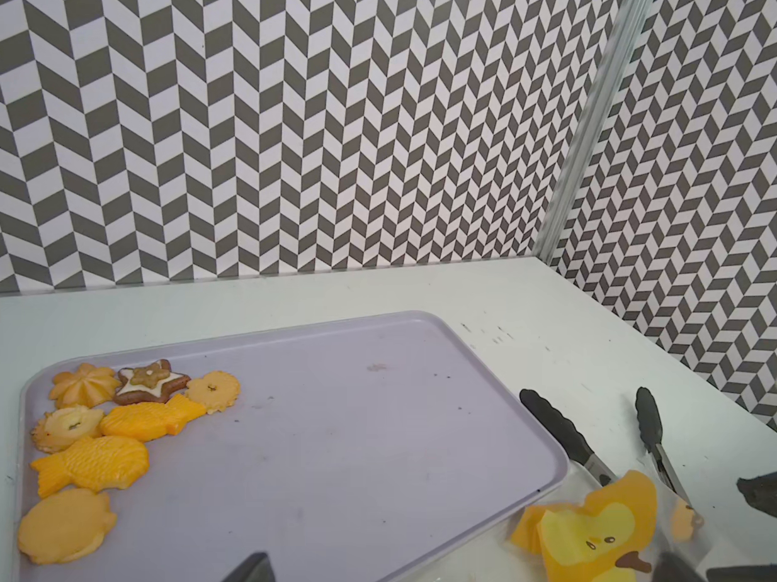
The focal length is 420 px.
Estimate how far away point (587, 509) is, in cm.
31.9
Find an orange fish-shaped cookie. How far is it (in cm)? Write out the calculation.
Position in the image: (98, 464)
Edges: (86, 438), (93, 490)
Size in pixels = sqrt((93 - 86)^2 + (490 - 438)^2) = 52 px
True size ≈ 3.5 cm
Depth = focal length * true size / size in pixels = 420 * 3.5 / 52 = 28.3 cm
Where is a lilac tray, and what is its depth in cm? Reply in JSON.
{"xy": [375, 448], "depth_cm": 36.8}
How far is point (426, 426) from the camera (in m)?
0.41
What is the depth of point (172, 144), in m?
0.45
